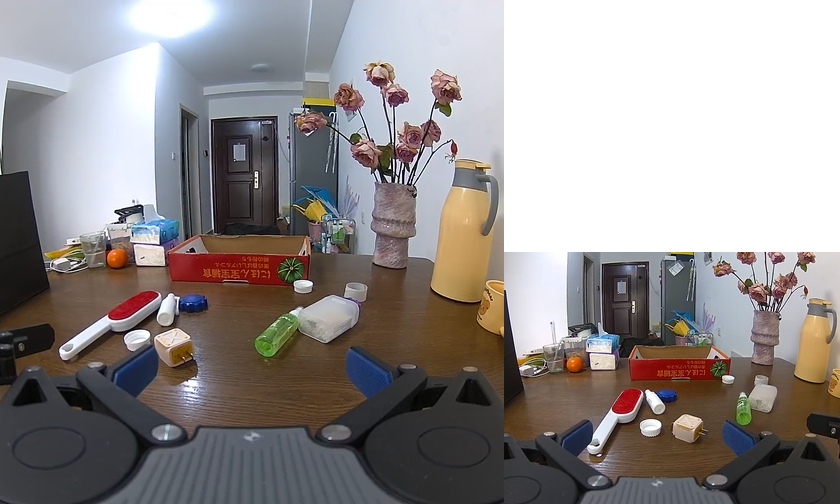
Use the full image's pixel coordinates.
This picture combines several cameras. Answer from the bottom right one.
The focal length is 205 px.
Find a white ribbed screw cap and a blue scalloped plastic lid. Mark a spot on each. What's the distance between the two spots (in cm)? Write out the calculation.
White ribbed screw cap: at (650, 427), depth ≈ 37.5 cm
Blue scalloped plastic lid: at (666, 395), depth ≈ 50.7 cm
Gap across the image ≈ 5.8 cm
Depth gap = 50.7 − 37.5 = 13.2 cm
Distance = √(gap across the image² + depth gap²) = √(5.8² + 13.2²) = 14.4 cm
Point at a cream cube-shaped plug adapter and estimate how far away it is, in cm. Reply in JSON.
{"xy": [688, 427], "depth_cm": 34.4}
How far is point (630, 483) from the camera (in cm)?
5.7
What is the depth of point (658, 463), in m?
0.301
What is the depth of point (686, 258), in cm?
308.1
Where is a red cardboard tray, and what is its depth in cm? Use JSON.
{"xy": [678, 368], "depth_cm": 64.3}
